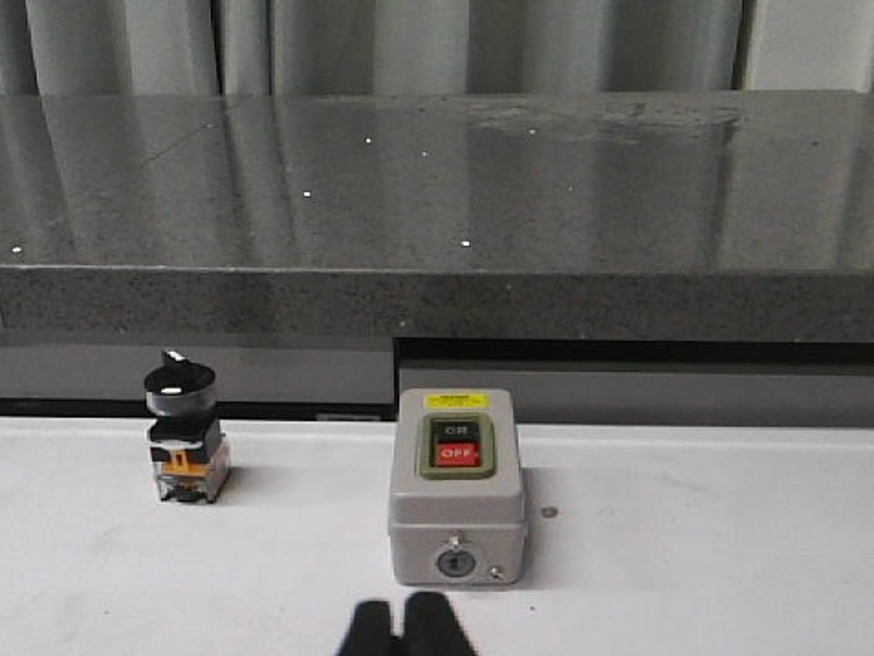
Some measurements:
Hey, how wide's the grey switch box?
Approximately 0.055 metres.

Let me know the depth of the grey switch box.
Approximately 0.373 metres.

